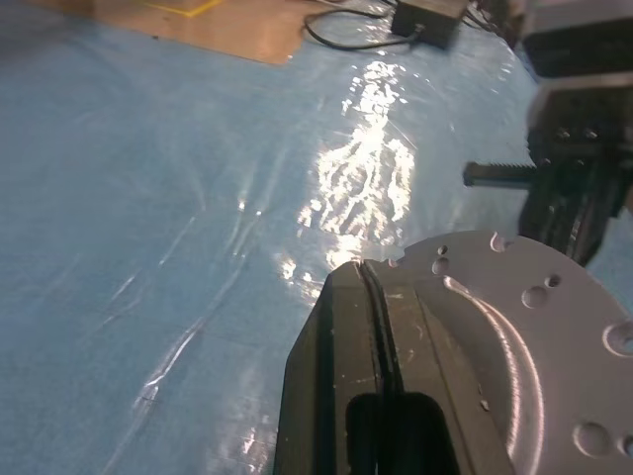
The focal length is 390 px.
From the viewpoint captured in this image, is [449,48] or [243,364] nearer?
[243,364]

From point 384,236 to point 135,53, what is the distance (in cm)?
31.6

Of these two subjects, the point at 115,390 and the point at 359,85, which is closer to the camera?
the point at 115,390

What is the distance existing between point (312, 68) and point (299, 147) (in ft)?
0.556

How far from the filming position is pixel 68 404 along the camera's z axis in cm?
14.6

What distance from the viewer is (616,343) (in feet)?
0.281

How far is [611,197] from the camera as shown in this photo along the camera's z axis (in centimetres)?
16.5

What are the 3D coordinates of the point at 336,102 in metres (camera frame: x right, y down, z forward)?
(0.018, -0.135, 0.378)

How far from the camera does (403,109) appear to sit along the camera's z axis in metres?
0.393

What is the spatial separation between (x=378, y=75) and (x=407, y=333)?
0.433 meters

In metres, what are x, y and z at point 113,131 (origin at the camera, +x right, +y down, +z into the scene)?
(-0.149, -0.080, 0.280)

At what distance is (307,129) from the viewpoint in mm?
330

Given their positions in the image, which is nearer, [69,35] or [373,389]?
[373,389]

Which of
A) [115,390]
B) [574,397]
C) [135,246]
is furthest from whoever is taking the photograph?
[135,246]

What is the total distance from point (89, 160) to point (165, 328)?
144mm

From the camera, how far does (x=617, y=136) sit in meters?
0.163

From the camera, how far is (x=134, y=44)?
395mm

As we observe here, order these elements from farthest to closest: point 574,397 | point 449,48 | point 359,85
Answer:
point 449,48 > point 359,85 > point 574,397

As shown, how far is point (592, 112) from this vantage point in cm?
16.9

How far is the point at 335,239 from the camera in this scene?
238 mm

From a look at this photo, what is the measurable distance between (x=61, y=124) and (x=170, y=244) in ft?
0.486

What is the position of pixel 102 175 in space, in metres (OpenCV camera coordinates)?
(-0.137, -0.042, 0.244)

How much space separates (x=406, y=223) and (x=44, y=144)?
0.248m
